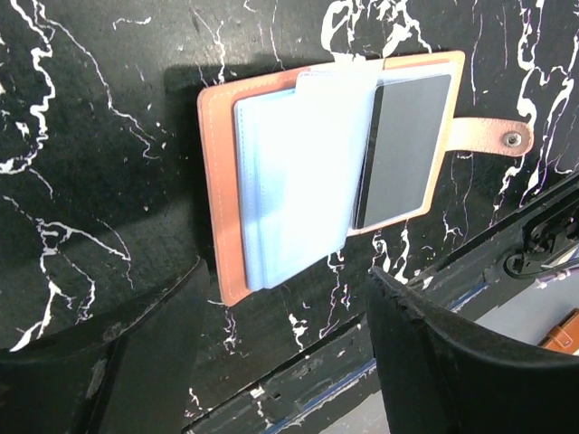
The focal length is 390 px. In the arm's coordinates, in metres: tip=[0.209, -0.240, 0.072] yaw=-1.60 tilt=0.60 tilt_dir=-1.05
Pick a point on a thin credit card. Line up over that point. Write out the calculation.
Thin credit card: pixel (410, 101)
Going straight down, the gripper lands at: (245, 224)
Gap right in the picture ≈ 0.100 m
Gap up in the picture ≈ 0.039 m
Picture right, in the arm's axes = (cos(yaw), sin(yaw)) = (cos(-1.60), sin(-1.60)) = (-0.029, -1.000)
Picture up, in the arm's axes = (-sin(yaw), cos(yaw)) = (1.000, -0.029)
Move = gap right × picture right + gap up × picture up = 0.100 × (-0.029, -1.000) + 0.039 × (1.000, -0.029) = (0.036, -0.101) m
Target = tip + move = (0.209, -0.240) + (0.036, -0.101) = (0.245, -0.341) m
Length of the move = √(0.036² + (-0.101)²) = 0.107 m
Lined up before the move (within 0.02 m)? 0.107 ≥ 0.02, so no
